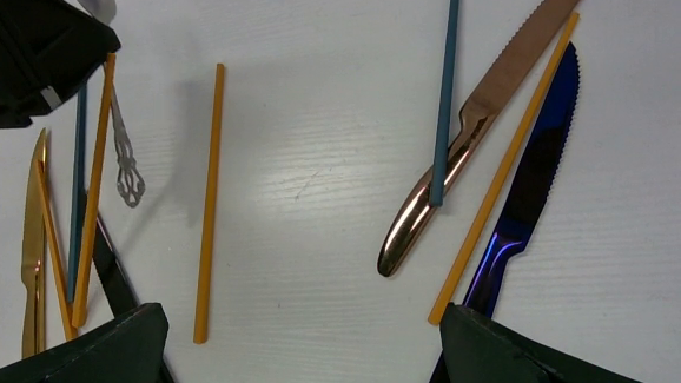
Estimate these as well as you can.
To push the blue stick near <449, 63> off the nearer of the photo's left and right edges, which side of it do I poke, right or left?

left

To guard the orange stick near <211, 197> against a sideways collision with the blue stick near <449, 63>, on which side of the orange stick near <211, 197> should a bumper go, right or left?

right

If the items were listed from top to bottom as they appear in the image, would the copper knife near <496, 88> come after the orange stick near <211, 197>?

no

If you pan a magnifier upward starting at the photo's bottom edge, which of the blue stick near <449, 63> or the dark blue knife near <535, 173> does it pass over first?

the dark blue knife

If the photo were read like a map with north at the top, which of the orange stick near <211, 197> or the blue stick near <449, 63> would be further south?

the orange stick

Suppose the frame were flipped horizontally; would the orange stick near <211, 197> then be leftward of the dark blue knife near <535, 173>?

no

